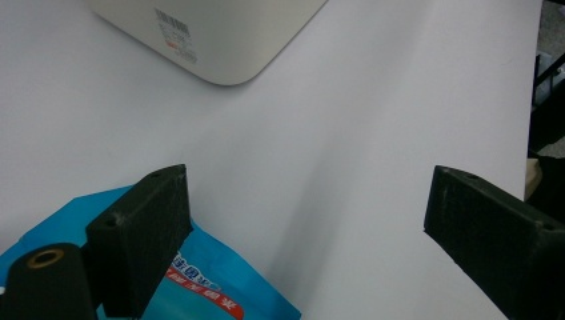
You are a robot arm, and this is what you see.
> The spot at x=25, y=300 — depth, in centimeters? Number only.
5
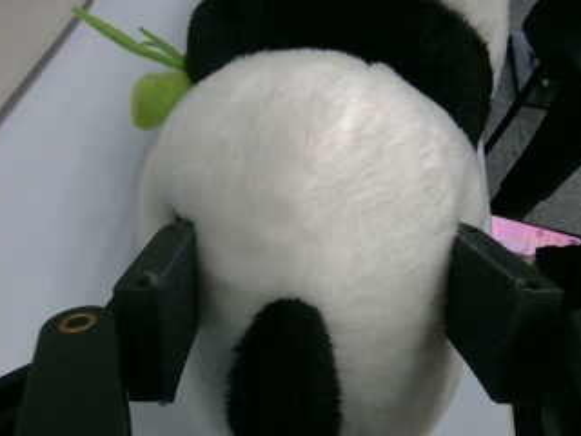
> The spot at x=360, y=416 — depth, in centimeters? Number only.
8
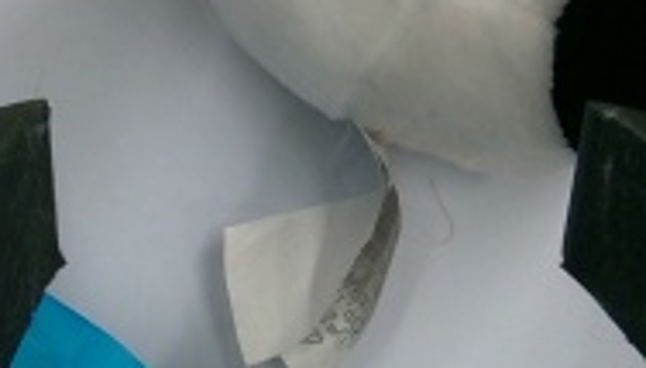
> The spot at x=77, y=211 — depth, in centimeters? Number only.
20
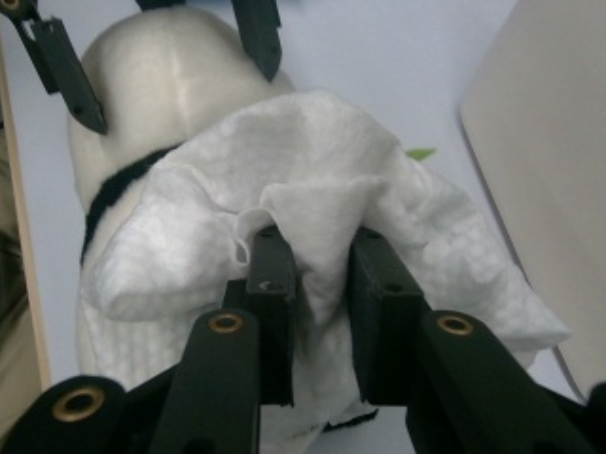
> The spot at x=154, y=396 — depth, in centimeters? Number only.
6
